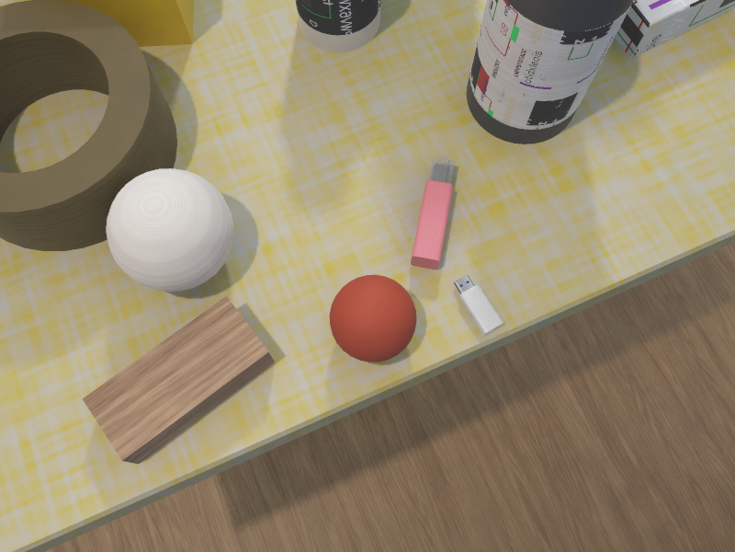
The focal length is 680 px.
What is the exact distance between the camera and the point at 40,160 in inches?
14.24

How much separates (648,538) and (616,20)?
79.3 centimetres

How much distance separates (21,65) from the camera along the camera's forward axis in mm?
348

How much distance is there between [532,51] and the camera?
295 mm

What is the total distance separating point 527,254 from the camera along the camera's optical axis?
0.344 metres

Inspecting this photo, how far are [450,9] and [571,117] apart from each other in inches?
3.85

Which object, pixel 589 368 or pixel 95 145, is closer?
pixel 95 145

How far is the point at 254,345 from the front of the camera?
307mm

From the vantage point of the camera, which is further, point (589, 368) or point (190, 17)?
point (589, 368)

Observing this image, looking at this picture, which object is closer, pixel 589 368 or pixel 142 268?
pixel 142 268

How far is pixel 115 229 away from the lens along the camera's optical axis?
0.296 m

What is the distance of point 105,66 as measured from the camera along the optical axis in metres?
0.324

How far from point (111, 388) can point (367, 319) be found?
0.383 feet

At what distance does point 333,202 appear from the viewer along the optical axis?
354 mm

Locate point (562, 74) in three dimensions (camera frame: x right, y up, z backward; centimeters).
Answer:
(8.8, 9.0, -30.7)

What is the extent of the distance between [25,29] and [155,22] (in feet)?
0.215

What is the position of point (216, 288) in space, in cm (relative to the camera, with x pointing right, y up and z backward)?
(-7.5, -0.6, -33.9)
